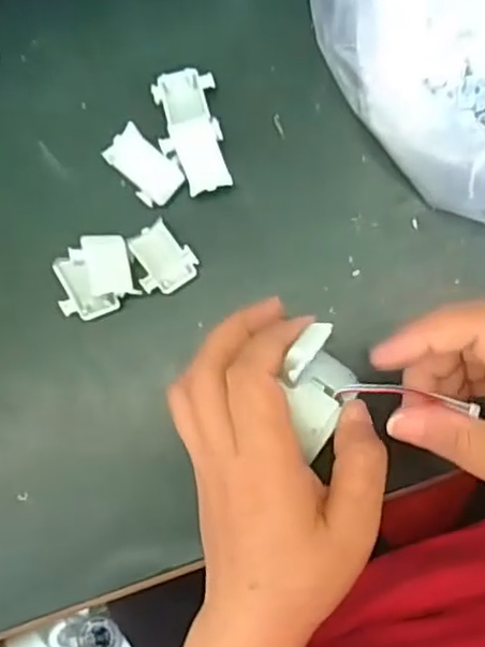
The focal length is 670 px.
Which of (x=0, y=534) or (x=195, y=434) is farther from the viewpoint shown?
(x=0, y=534)

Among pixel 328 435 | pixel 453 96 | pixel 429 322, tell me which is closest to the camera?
pixel 429 322

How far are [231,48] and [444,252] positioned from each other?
14.5cm

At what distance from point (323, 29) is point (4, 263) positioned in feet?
0.634

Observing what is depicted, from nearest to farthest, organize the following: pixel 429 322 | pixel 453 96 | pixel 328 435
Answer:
pixel 429 322 < pixel 328 435 < pixel 453 96

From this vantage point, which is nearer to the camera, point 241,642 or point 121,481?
point 241,642

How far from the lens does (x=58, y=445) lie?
1.200 feet

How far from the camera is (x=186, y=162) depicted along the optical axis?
0.358 metres

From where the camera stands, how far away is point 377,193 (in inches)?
14.04

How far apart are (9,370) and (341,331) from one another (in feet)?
0.565

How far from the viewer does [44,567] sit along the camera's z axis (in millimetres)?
351

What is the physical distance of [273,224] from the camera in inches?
14.29

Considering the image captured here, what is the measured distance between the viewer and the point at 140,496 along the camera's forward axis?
1.164 ft

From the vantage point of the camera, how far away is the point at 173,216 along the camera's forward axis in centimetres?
36.2

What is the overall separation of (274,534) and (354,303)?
0.138 meters

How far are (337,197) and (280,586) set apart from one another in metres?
0.197

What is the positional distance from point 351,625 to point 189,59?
0.302 meters

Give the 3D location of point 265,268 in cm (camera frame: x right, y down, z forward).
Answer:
(1.5, -2.5, 36.1)

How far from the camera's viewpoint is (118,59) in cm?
37.5

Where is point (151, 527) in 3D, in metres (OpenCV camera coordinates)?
(-0.046, 0.108, 0.350)

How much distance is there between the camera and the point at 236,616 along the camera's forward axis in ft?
0.917

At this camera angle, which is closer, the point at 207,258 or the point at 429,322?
the point at 429,322

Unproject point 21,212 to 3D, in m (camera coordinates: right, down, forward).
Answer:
(-0.104, -0.049, 0.377)
